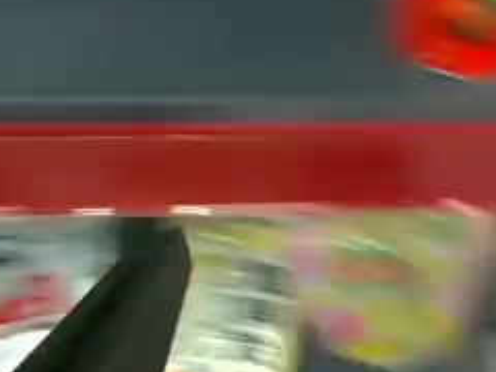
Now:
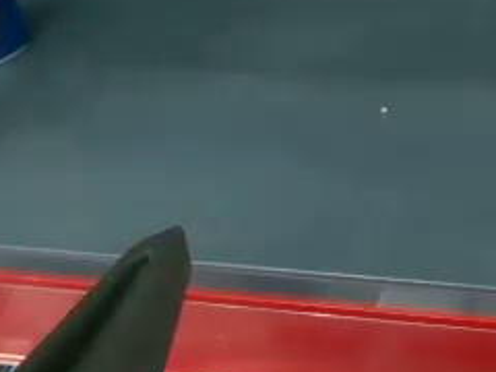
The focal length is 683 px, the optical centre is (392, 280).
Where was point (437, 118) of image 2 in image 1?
out of view
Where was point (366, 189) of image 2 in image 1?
[148, 20]
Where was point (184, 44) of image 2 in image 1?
out of view
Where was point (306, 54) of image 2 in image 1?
out of view
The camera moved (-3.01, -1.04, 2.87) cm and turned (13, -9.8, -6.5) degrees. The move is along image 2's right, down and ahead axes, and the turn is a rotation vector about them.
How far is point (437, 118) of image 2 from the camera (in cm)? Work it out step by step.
Same point in image 1: out of view, so can't triangulate
Depth by eye ≈ 31.3 cm
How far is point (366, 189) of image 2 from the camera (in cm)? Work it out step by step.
Same point in image 1: (148, 20)
Lens distortion: small
With the camera's turn undone = (148, 20) rotated by (-13, 9.8, 6.5) degrees = (303, 176)
Shift in x = 303 - 366 = -63 px
Pixels from centre = 303 - 392 = -89 px
Depth = (focal length · move right - pixels from centre · move ahead) / shift = (683 · (-3.01) - (-89) · 2.87) / (-63) = (-2055.83 - (-255.43)) / (-63) = -1800.4 / (-63) = 28.6 cm
